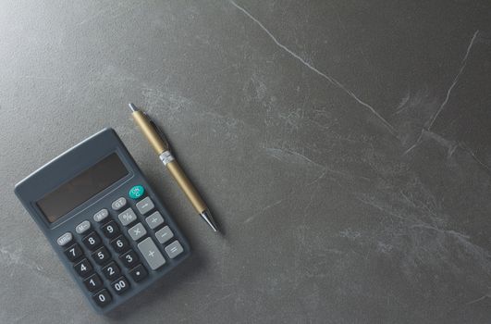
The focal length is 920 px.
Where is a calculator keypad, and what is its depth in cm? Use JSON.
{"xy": [119, 248], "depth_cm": 83.0}
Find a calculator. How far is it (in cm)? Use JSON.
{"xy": [104, 219], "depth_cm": 83.4}
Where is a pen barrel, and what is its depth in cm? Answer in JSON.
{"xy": [186, 186], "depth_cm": 85.0}
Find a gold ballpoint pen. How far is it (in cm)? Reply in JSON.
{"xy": [171, 163], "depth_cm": 85.3}
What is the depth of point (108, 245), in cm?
83.4
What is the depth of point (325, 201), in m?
0.85
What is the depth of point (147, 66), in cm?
87.3
